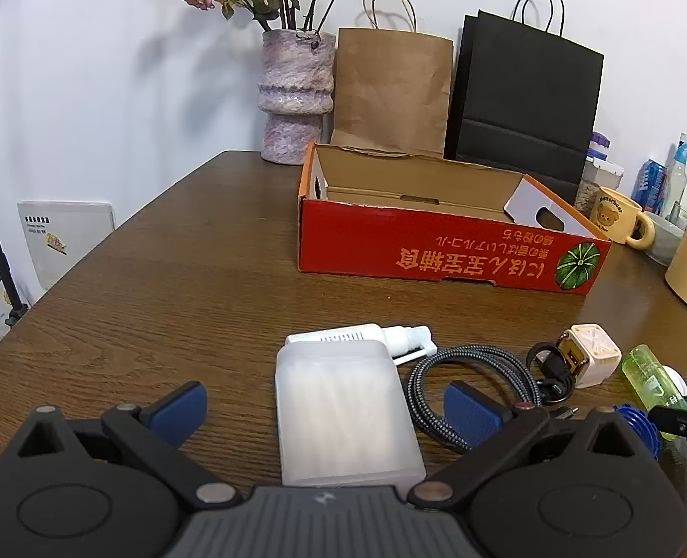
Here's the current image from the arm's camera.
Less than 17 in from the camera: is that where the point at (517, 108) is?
no
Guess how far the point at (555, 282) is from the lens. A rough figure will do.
14 in
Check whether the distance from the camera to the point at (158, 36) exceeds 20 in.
yes
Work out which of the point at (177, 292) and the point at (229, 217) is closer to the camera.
the point at (177, 292)
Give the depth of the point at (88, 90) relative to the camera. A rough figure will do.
26 in
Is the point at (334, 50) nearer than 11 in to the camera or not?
no
